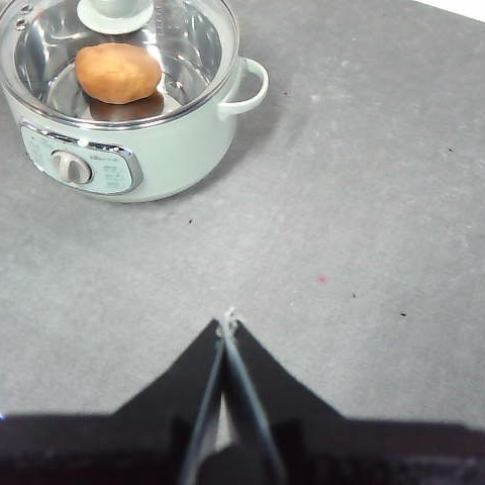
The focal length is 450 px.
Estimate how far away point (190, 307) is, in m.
0.467
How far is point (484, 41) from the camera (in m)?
0.688
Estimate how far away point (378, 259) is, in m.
0.504
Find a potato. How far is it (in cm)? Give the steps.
Location: (116, 73)
Opposite edges: (76, 73), (161, 73)
Apparent size = 161 − 76 = 85 px
Real size ≈ 9.0 cm
Distance = focal length × real size / apparent size = 450 × 9.0 / 85 = 47.6 cm
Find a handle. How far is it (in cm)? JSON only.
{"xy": [228, 108], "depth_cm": 44.5}
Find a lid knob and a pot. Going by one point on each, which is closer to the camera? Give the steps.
Lid knob: pixel (103, 15), depth ≈ 49.3 cm
Pot: pixel (141, 151), depth ≈ 42.6 cm
Compare the depths: 42.6 < 49.3
Closer: pot
